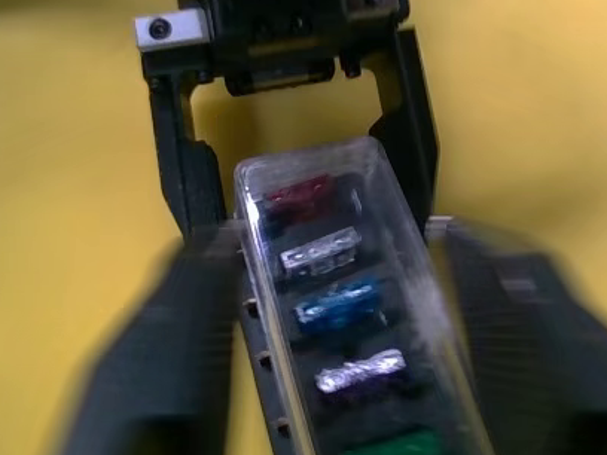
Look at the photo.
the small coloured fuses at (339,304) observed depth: 13.8 cm.
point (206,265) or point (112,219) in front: Point (206,265).
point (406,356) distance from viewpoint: 13.4 cm.
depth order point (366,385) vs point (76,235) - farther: Point (76,235).
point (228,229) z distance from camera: 9.6 cm.
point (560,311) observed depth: 7.3 cm.
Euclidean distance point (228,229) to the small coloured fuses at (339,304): 5.0 cm.
